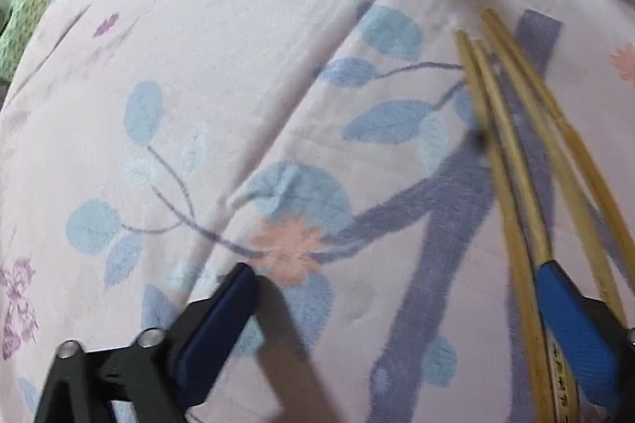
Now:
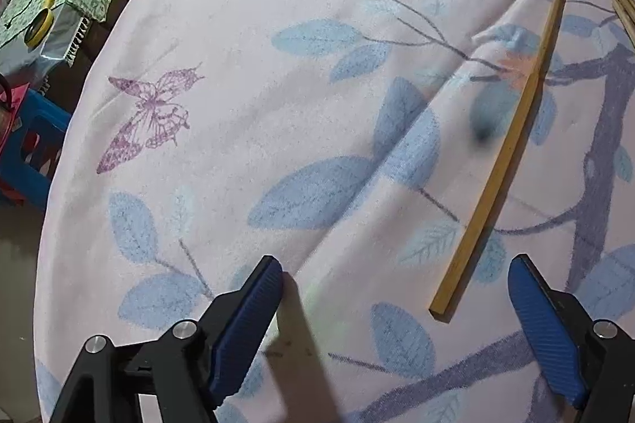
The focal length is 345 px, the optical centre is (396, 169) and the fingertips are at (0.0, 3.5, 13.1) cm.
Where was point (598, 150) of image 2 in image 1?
[397, 353]
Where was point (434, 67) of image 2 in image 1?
[181, 264]
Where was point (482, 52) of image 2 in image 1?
[235, 226]
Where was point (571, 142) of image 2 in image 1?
[352, 348]
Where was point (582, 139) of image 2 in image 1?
[371, 340]
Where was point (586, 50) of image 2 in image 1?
[401, 171]
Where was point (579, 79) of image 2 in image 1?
[378, 235]
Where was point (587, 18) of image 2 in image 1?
[415, 100]
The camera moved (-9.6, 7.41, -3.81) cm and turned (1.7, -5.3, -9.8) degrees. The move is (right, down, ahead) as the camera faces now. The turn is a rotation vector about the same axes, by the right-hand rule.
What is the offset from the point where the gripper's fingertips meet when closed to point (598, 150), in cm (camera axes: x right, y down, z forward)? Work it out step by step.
Same point in image 1: (397, 353)
Lens distortion: too large to triangulate
Depth by eye ≈ 14.2 cm
Right of the camera ≈ 9.5 cm
Down from the camera ≈ -0.9 cm
Offset = (right, down, depth) - fingertips = (9.5, -0.9, 14.2) - (0.0, 3.5, 13.1) = (9.5, -4.4, 1.1) cm
Would the fingertips close on that exact spot? no
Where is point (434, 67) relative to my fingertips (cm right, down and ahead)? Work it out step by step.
Same point in image 1: (181, 264)
Lens distortion: too large to triangulate
Depth by eye ≈ 15.7 cm
Right of the camera ≈ 1.7 cm
Down from the camera ≈ -4.8 cm
Offset = (right, down, depth) - fingertips = (1.7, -4.8, 15.7) - (0.0, 3.5, 13.1) = (1.7, -8.3, 2.6) cm
Would the fingertips close on that exact spot? no
